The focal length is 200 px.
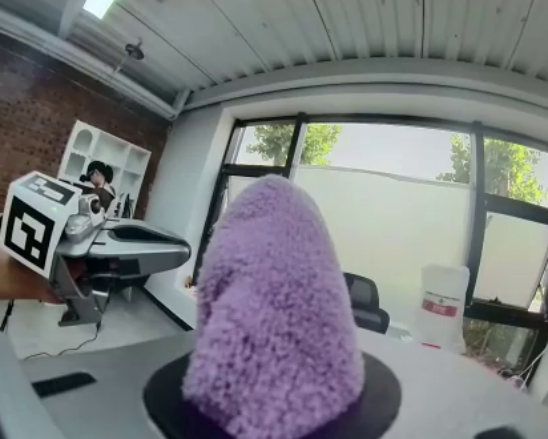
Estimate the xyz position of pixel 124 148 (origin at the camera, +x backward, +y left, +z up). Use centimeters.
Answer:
(-216.7, 192.0, 91.5)

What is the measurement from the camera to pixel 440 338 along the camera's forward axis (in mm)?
813

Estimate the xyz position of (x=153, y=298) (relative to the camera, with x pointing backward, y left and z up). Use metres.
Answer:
(-2.365, 1.613, -1.058)

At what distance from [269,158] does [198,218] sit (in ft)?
3.627

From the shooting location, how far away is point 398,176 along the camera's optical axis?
1.576 meters

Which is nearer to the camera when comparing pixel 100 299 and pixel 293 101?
pixel 100 299

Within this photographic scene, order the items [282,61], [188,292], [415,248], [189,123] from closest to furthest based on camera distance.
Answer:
[415,248] → [282,61] → [188,292] → [189,123]

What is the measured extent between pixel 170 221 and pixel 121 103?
1.787 m

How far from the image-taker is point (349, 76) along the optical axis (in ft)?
4.757

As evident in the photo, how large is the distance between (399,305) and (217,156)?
2500mm

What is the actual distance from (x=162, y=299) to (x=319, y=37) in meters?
3.260

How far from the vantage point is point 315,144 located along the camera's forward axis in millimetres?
2036

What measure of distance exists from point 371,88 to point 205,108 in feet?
6.956

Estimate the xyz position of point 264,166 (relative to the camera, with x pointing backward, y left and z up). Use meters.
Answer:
(-2.195, 0.111, 0.586)

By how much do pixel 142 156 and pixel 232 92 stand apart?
147.8cm

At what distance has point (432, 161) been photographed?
1460 millimetres

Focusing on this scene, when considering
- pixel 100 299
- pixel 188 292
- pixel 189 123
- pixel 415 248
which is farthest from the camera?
pixel 189 123

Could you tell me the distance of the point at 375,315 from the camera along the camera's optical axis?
981 millimetres

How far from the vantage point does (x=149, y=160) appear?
8.867 ft

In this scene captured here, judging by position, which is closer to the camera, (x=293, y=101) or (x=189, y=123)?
(x=293, y=101)

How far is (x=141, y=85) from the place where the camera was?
2356 mm

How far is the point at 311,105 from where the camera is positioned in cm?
187.8

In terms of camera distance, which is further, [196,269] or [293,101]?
[196,269]
